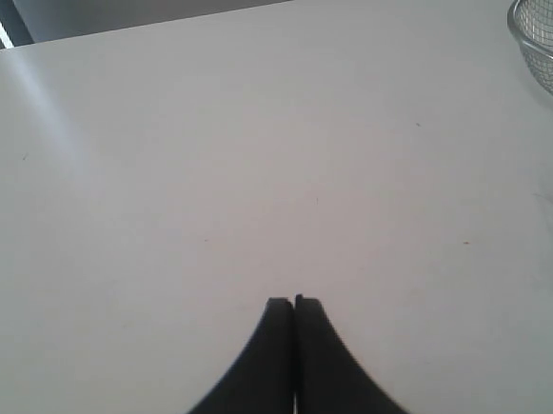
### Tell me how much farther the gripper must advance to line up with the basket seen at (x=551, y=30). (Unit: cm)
The basket seen at (x=551, y=30) is 35.0 centimeters ahead.

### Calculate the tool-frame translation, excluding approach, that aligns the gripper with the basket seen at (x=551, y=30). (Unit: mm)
Go 235 millimeters right and 71 millimeters up.

